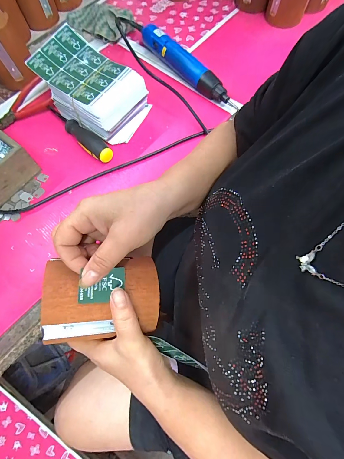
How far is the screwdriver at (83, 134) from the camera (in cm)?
43.3
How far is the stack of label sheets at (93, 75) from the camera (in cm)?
42.1
